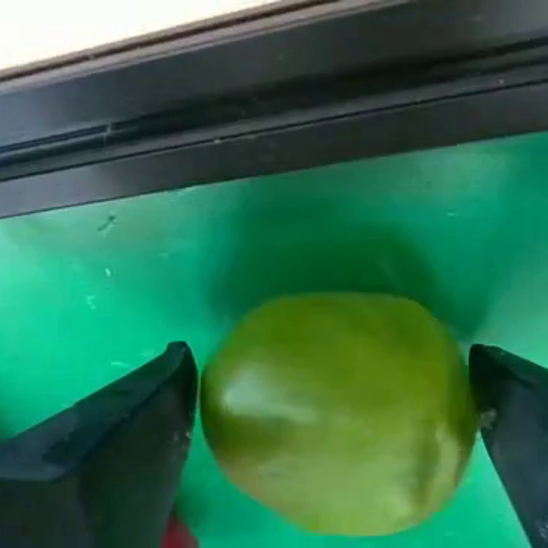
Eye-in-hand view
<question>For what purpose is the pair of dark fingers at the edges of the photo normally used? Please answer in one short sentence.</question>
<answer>They are normally used to grasp and hold objects.</answer>
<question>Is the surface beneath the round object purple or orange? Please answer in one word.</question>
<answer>Green.</answer>
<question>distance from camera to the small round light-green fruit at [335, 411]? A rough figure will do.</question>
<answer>About 9 cm.</answer>
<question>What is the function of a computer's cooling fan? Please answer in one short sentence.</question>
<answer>It moves air through the computer to prevent its components from overheating.</answer>
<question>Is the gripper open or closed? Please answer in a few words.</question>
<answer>Open, around a round object.</answer>
